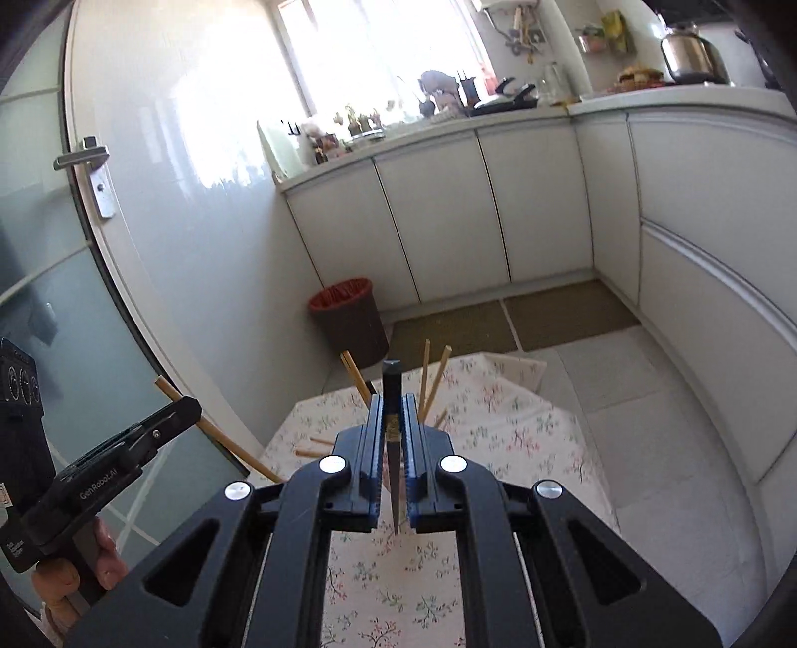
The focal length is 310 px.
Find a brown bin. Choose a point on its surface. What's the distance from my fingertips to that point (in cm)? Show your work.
Where the fingertips would meet: at (396, 414), depth ≈ 12.9 cm
Brown bin: at (344, 311), depth ≈ 107.1 cm
Forward = object depth − fingertip depth = 107.1 − 12.9 = 94.2 cm
Right of the fingertips ≈ -17.5 cm
Down from the fingertips ≈ -10.0 cm
Total distance = √(forward² + right² + down²) = √(94.2² + (-17.5)² + (-10.0)²) = 96.3 cm
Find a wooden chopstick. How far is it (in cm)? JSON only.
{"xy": [164, 386], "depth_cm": 15.5}
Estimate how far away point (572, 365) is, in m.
0.853
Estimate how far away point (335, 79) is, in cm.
134.3
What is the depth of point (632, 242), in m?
0.742
